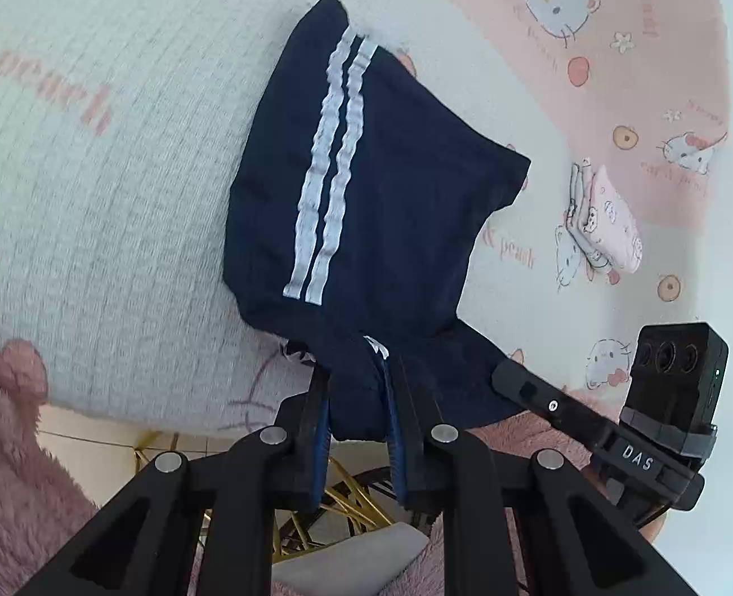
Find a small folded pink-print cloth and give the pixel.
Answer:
[608, 225]

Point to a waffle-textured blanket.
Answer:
(82,219)

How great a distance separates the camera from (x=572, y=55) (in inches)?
16.07

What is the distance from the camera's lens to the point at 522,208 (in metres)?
0.353

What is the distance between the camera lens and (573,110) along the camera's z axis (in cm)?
45.0

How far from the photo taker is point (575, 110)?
0.455 metres

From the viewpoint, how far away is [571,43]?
0.389m
